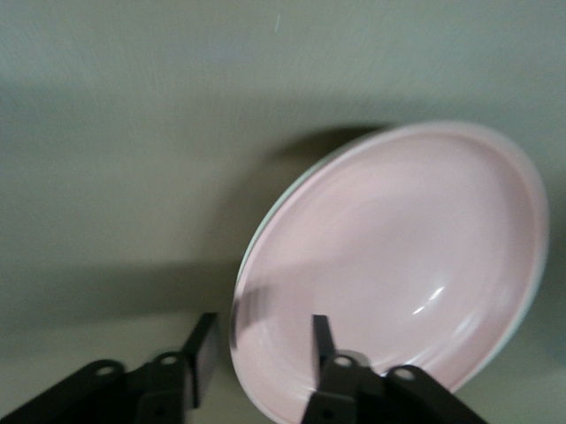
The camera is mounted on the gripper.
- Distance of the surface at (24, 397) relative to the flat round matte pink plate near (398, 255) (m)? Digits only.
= 0.222
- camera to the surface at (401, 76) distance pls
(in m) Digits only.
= 0.176
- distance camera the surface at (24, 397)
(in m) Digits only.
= 0.188
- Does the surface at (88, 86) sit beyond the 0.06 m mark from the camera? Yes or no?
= yes
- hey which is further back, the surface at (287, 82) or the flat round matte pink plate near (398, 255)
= flat round matte pink plate near (398, 255)
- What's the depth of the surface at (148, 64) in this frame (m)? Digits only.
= 0.148
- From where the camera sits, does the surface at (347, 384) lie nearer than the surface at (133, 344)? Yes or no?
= yes
